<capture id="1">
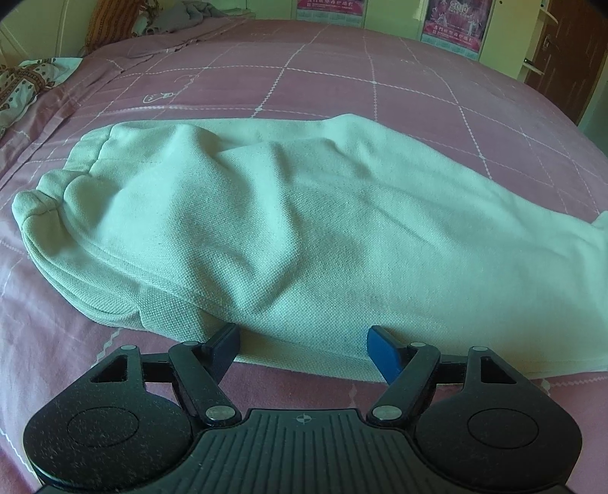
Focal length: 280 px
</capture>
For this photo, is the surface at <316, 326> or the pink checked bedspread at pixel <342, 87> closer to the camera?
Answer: the surface at <316, 326>
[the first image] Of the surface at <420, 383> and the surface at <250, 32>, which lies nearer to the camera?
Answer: the surface at <420, 383>
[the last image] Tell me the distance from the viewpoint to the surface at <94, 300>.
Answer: approximately 14.5 centimeters
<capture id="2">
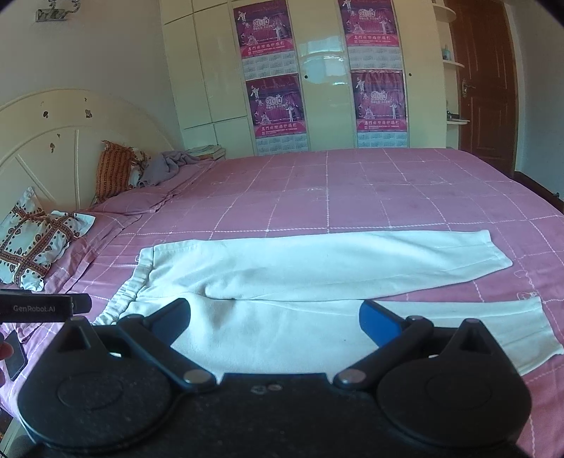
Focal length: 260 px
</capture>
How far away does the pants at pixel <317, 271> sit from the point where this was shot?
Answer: approximately 49.6 centimeters
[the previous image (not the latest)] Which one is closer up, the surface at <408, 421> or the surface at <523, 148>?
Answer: the surface at <408, 421>
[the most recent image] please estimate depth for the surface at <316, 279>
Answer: approximately 47.8 centimeters
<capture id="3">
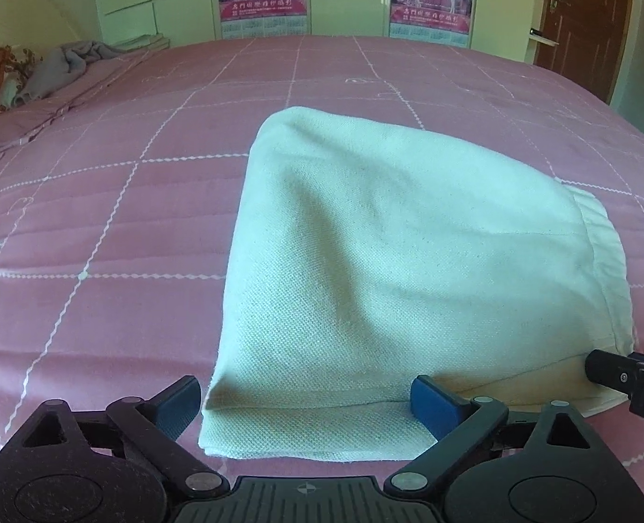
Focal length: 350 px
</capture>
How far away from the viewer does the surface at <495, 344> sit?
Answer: approximately 16.8 centimeters
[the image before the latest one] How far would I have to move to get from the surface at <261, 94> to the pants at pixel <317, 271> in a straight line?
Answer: approximately 165.6 centimeters
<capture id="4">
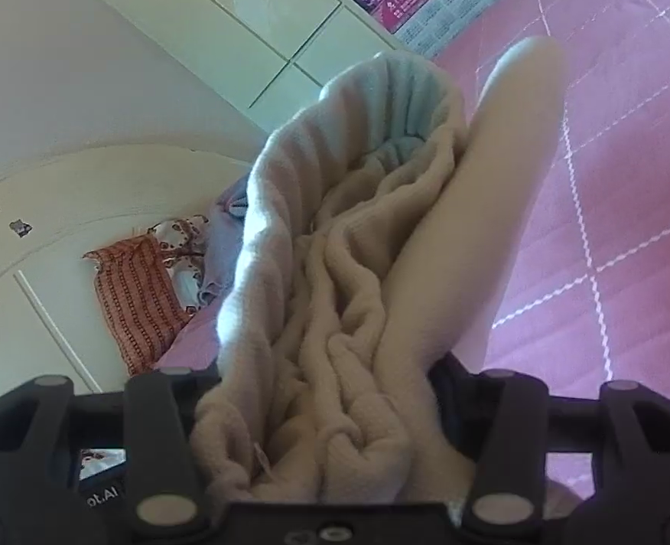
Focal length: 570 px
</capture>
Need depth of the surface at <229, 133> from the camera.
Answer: approximately 192.2 centimeters
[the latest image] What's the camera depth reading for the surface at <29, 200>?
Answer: approximately 130.3 centimeters
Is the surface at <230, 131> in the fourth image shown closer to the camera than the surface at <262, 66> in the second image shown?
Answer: no
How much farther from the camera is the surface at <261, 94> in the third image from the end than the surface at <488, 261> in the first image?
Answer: 150.5 centimeters
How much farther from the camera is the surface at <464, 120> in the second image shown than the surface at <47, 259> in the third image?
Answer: 141.4 centimeters
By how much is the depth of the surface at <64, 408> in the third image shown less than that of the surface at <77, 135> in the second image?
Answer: 83.9 centimeters
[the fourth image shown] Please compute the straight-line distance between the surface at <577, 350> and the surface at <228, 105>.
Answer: approximately 184.0 centimeters
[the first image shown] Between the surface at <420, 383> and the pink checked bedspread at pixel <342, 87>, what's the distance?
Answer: approximately 43.2 centimeters
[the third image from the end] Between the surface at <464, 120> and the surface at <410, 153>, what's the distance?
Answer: approximately 124.6 centimeters
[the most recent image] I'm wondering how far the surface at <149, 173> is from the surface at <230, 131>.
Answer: approximately 44.3 centimeters
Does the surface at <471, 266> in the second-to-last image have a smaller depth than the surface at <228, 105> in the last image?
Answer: yes
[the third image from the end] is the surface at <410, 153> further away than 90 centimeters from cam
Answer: yes
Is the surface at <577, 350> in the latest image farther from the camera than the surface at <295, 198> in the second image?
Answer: no
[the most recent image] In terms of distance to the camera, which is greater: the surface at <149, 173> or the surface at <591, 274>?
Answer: the surface at <149, 173>
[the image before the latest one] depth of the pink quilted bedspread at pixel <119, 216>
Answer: approximately 29.5 centimeters
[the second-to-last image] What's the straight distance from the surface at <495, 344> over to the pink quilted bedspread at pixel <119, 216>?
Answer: approximately 32.4 centimeters
